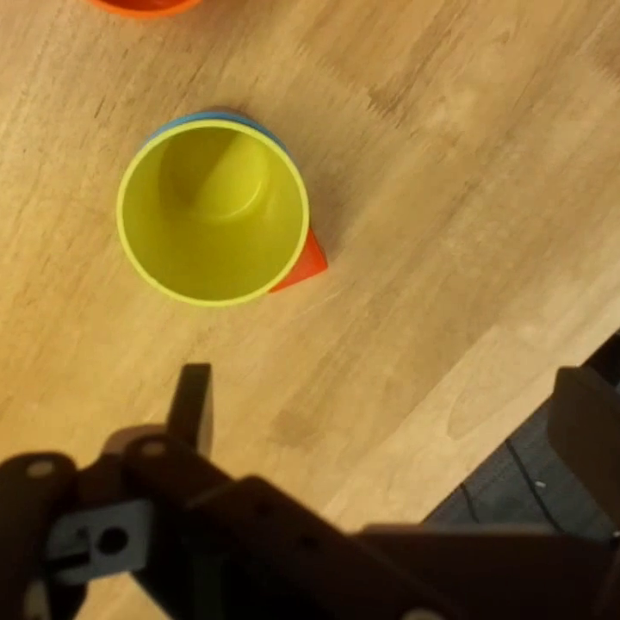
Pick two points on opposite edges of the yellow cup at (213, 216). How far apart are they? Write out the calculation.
True size ≈ 8.2 cm
Endpoints: (181, 119), (242, 302)
Size in pixels = √((242 − 181)² + (302 − 119)²) = 193 px
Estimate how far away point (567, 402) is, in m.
0.152
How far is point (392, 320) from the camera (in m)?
0.399
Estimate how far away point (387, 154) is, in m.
0.352
